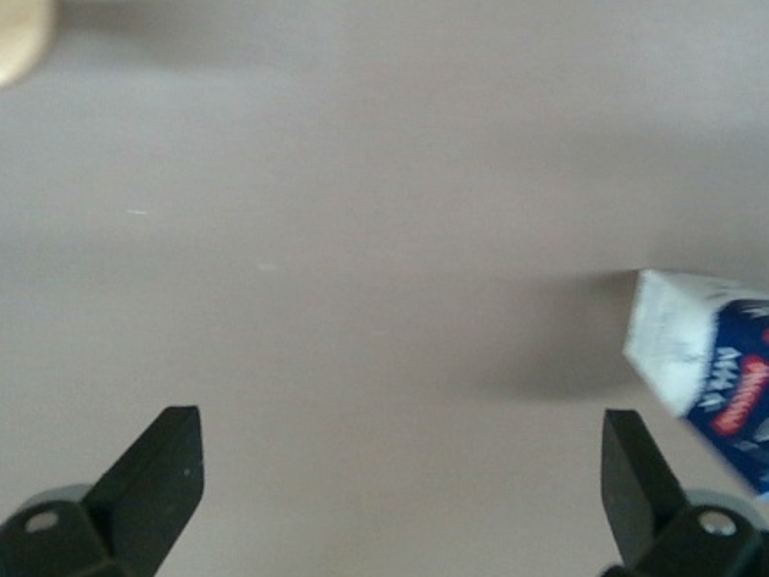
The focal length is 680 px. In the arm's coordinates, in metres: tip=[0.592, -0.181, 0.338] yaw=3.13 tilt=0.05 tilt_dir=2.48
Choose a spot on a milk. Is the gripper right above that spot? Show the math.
Milk: at (747, 379)
Spot straight below the gripper: (413, 222)
Offset right in the image: about 0.184 m
Offset up in the image: about -0.068 m
Image right, in the arm's axes = (cos(yaw), sin(yaw)) = (cos(3.13), sin(3.13)) = (-1.000, 0.012)
Image up, in the arm's axes = (-sin(yaw), cos(yaw)) = (-0.012, -1.000)
Move = offset right * image right + offset up * image up = 0.184 * (-1.000, 0.012) + (-0.068) * (-0.012, -1.000) = (-0.183, 0.070) m
Target = tip + move = (0.592, -0.181) + (-0.183, 0.070) = (0.409, -0.111) m
Distance to move = sqrt((-0.183)^2 + 0.070^2) = 0.196 m
Lined up (within 0.02 m)? 0.196 >= 0.02, so no
